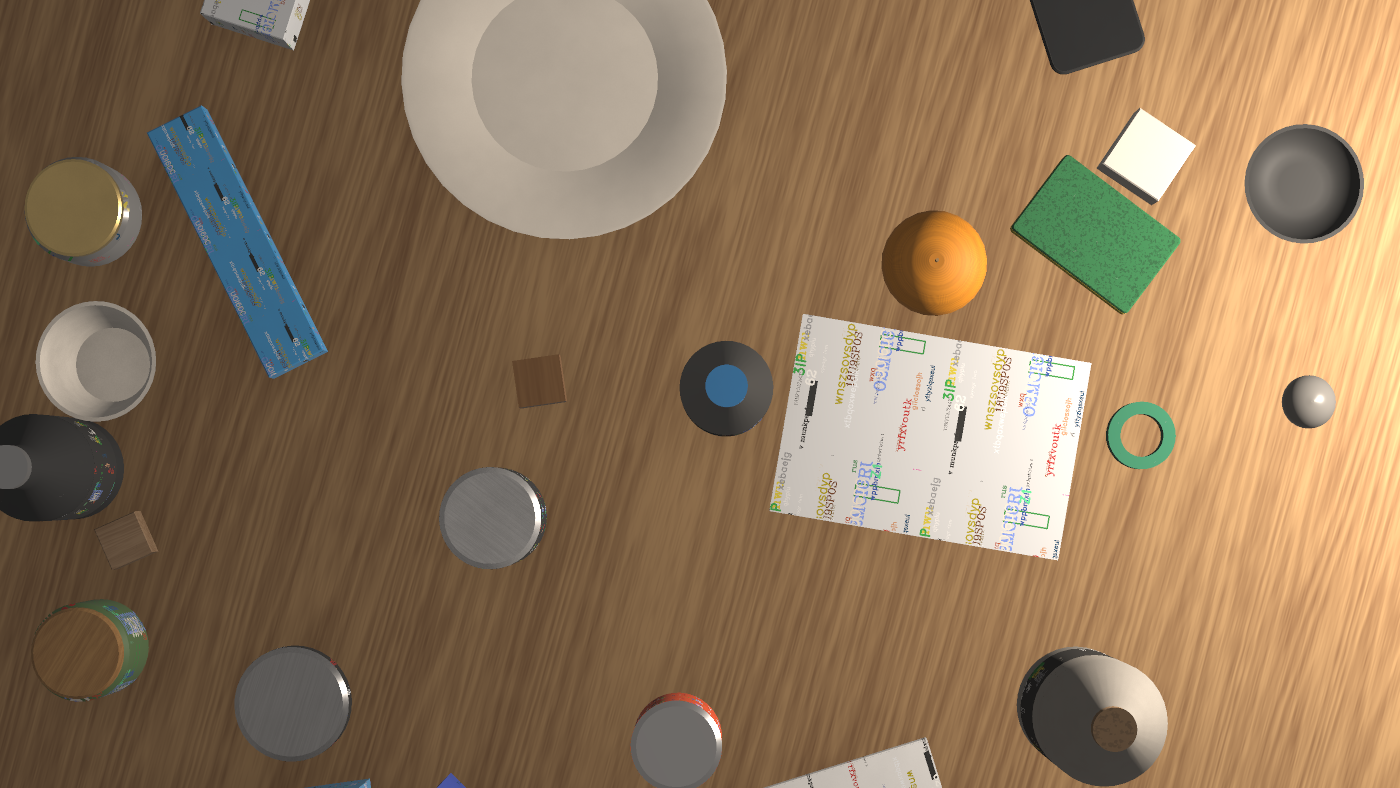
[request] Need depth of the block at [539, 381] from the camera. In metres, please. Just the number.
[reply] 3.11
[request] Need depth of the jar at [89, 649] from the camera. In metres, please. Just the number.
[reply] 3.01
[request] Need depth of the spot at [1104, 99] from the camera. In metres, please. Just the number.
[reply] 3.15
